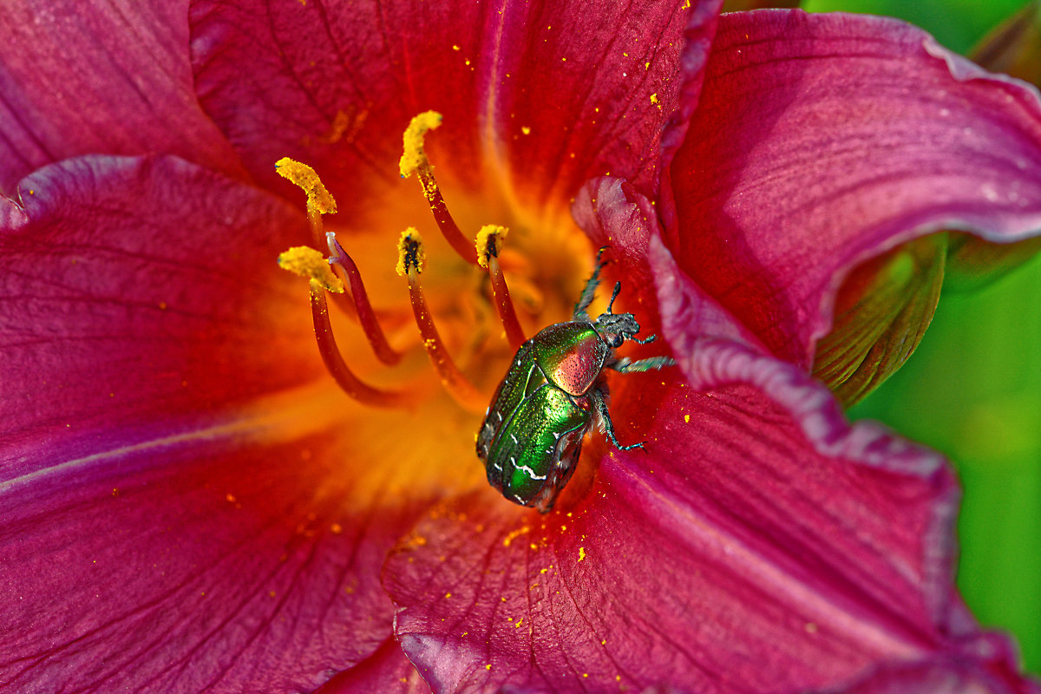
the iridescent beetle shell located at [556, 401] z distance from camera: 0.117m.
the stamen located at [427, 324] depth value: 0.120m.
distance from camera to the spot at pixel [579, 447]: 0.118m.
